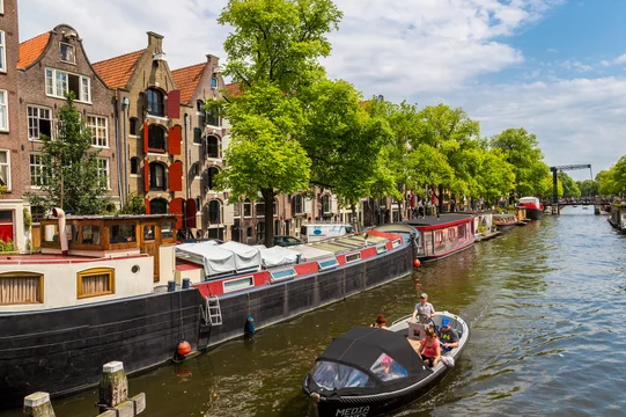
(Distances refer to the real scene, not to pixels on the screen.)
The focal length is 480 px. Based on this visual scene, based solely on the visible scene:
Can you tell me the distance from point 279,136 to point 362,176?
6.63 metres

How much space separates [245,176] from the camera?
2648 centimetres

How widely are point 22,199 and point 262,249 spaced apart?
1489 centimetres

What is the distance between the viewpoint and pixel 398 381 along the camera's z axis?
39.3 feet

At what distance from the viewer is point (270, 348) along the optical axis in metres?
17.3

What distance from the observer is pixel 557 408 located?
42.7ft

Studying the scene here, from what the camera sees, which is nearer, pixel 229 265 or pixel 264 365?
pixel 264 365

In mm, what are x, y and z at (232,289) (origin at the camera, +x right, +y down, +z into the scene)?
(-3007, 2987, 17871)

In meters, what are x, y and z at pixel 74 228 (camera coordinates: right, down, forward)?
(-7.94, 0.67, 16.12)

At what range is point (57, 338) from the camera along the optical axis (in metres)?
12.7

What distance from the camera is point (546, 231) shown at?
213 ft

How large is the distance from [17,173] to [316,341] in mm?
19914

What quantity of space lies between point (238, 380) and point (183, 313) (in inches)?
113

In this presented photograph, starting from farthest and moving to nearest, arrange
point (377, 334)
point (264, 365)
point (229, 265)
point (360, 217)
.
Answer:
1. point (360, 217)
2. point (229, 265)
3. point (264, 365)
4. point (377, 334)

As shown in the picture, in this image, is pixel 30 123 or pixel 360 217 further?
pixel 360 217

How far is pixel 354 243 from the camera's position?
29131mm

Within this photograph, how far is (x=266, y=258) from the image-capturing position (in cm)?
2113

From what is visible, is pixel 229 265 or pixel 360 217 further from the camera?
pixel 360 217

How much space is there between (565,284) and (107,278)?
25611mm

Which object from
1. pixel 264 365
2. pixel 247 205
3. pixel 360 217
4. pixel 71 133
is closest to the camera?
pixel 264 365

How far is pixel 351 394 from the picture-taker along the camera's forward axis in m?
11.0

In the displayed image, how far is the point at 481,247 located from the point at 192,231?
28.8 meters

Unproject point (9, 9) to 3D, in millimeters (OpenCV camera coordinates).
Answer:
(-16570, -10854, 26509)
